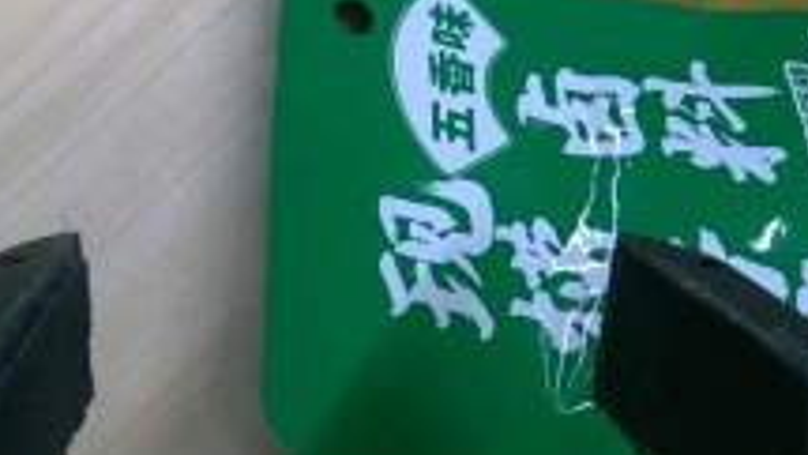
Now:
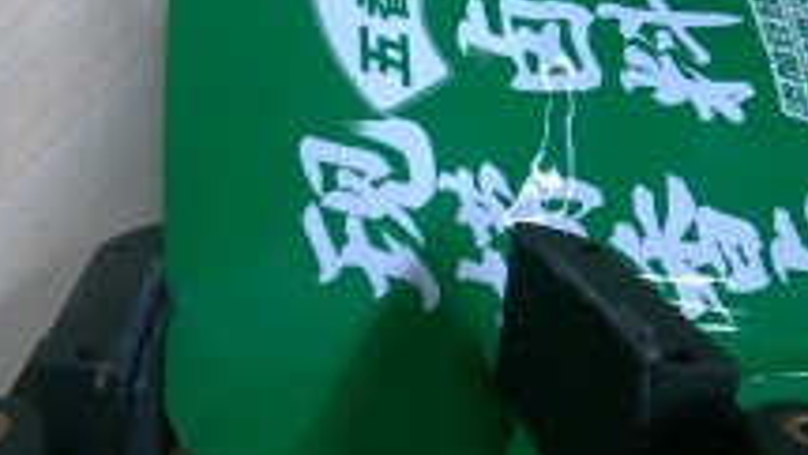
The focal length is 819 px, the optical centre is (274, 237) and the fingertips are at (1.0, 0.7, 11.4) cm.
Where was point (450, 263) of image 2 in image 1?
[504, 302]
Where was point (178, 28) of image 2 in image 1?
[283, 96]
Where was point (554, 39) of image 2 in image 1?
[603, 110]
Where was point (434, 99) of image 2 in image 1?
[494, 163]
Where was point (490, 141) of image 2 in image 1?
[542, 198]
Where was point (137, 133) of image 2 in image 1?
[249, 175]
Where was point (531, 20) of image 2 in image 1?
[583, 94]
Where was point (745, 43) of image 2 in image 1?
[781, 111]
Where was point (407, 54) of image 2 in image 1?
[472, 125]
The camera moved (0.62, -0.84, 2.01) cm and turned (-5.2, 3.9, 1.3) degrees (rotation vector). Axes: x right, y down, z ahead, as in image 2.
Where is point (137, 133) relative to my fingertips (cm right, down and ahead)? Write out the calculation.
Same point in image 1: (249, 175)
Lens distortion: small
With the camera's turn undone = (249, 175) rotated by (5.2, -3.9, -1.3) degrees = (190, 100)
Disparity in x = 190 - 137 = 53 px
Pixels from centre = 190 - 274 = -84 px
Depth = (focal length * move right - pixels from centre * move ahead) / disparity = (819 * 0.62 - (-84) * 2.01) / 53 = (507.78 - (-168.84)) / 53 = 676.62 / 53 = 12.8 cm
Right of the camera = (x - centre x) * depth / focal length = (137 - 274) * 12.8 / 819 = -2.1 cm
Down from the camera = (y - centre y) * depth / focal length = (133 - 237) * 12.8 / 819 = -1.6 cm
Offset = (right, down, depth) - fingertips = (-2.1, -1.6, 12.8) - (1.0, 0.7, 11.4) = (-3.1, -2.3, 1.4) cm
If I closed now, would that point be between the fingertips? no
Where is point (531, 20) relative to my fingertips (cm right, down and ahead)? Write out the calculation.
Same point in image 1: (583, 94)
Lens distortion: small
With the camera's turn undone = (583, 94) rotated by (5.2, -3.9, -1.3) degrees = (522, 14)
Disparity in x = 522 - 531 = -9 px, too small to triangulate
Depth by eye ≈ 14.1 cm
Right of the camera = (x - centre x) * depth / focal length = (531 - 274) * 14.1 / 819 = 4.4 cm
Down from the camera = (y - centre y) * depth / focal length = (20 - 237) * 14.1 / 819 = -3.7 cm
Offset = (right, down, depth) - fingertips = (4.4, -3.7, 14.1) - (1.0, 0.7, 11.4) = (3.4, -4.4, 2.7) cm
If I closed now, would that point be between the fingertips? no
